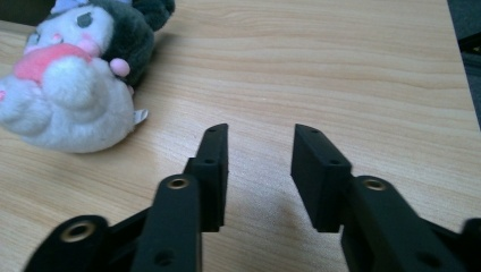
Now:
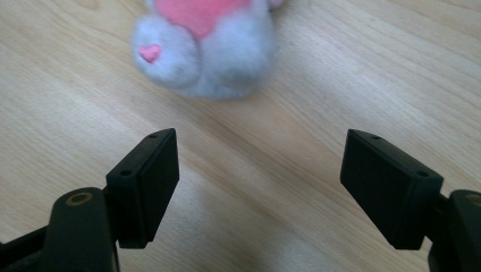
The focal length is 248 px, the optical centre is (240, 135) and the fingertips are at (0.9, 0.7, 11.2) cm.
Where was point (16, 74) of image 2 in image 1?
out of view
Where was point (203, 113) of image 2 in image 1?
[85, 177]
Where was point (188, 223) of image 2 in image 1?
out of view
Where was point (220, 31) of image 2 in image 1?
[50, 70]
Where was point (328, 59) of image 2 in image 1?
[194, 112]
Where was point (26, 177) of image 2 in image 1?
out of view
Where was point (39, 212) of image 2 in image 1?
out of view
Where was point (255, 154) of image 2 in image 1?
[136, 201]
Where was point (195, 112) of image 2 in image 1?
[77, 178]
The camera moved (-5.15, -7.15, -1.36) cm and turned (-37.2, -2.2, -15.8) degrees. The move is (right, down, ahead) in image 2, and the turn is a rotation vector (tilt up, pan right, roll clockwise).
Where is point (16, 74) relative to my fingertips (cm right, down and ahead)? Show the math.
Same point in image 1: out of view, so can't triangulate
Depth ~ 12.8 cm
Right of the camera = (x - centre x) * depth / focal length = (16 - 240) * 12.8 / 248 = -11.6 cm
Down from the camera = (y - centre y) * depth / focal length = (74 - 135) * 12.8 / 248 = -3.1 cm
Offset = (right, down, depth) - fingertips = (-11.6, -3.1, 12.8) - (0.9, 0.7, 11.2) = (-12.5, -3.8, 1.6) cm
Between the fingers? no
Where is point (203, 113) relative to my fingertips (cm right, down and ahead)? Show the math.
Same point in image 1: (85, 177)
Lens distortion: small
With the camera's turn undone = (85, 177) rotated by (37.2, 2.2, 15.8) degrees = (91, -45)
Shift in y = -45 - 113 = -158 px
Pixels from centre = -45 - 135 = -180 px
Depth = (focal length * move down - pixels from centre * move ahead) / shift = (248 * (-7.15) - (-180) * (-1.36)) / (-158) = (-1773.2 - 244.8) / (-158) = -2018 / (-158) = 12.8 cm
Right of the camera = (x - centre x) * depth / focal length = (203 - 240) * 12.8 / 248 = -1.9 cm
Down from the camera = (y - centre y) * depth / focal length = (113 - 135) * 12.8 / 248 = -1.1 cm
Offset = (right, down, depth) - fingertips = (-1.9, -1.1, 12.8) - (0.9, 0.7, 11.2) = (-2.8, -1.8, 1.6) cm
Between the fingers? no
